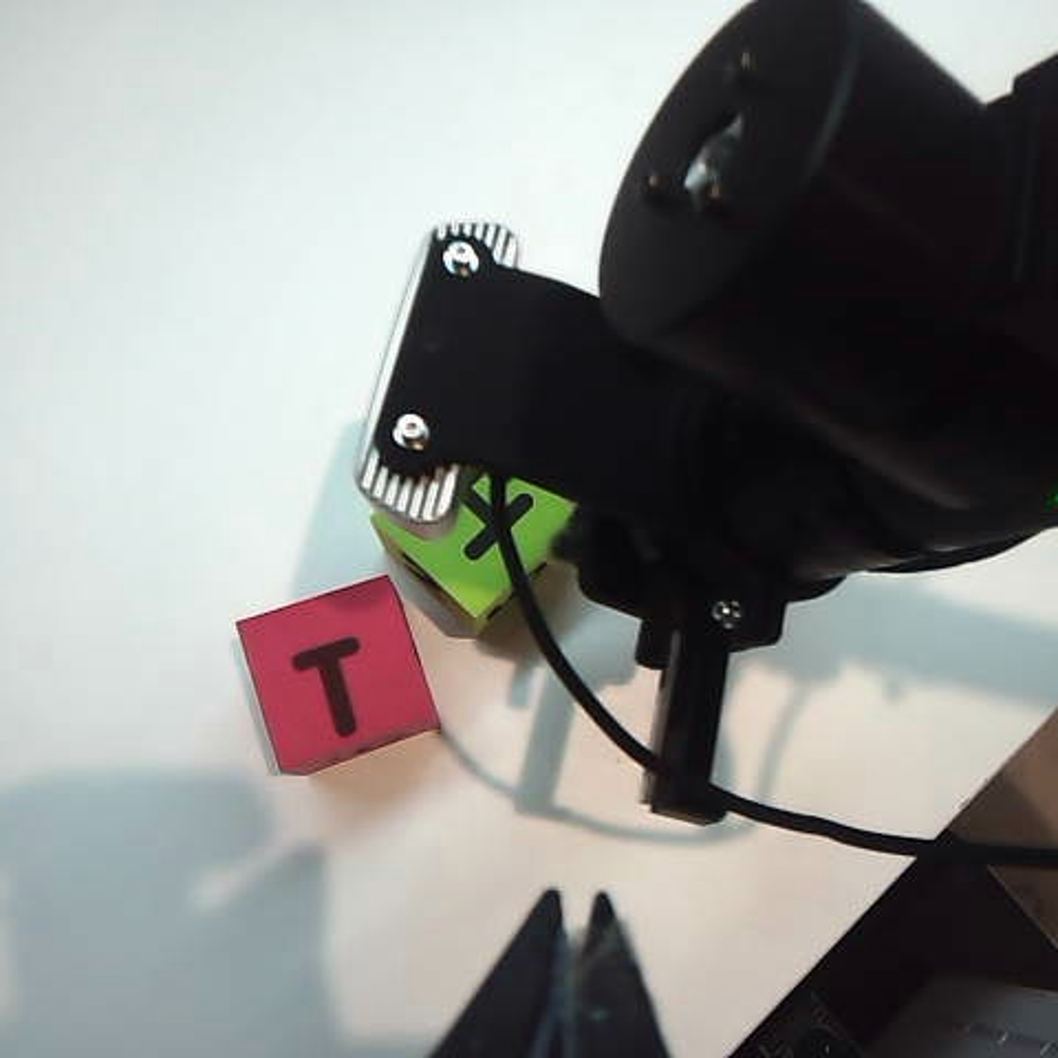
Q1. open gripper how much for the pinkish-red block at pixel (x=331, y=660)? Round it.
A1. 5cm

